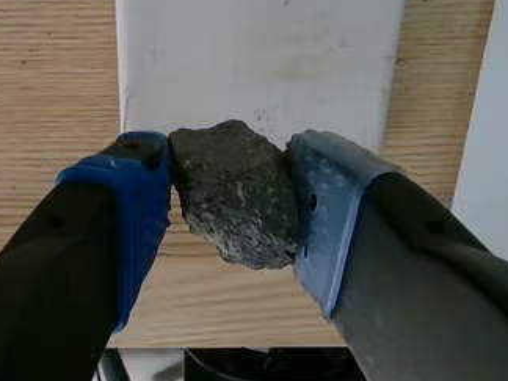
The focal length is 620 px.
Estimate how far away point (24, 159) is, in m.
0.158
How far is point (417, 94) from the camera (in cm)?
15.0
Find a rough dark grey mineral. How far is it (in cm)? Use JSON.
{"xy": [231, 176], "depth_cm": 12.3}
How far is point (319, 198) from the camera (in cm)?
12.0
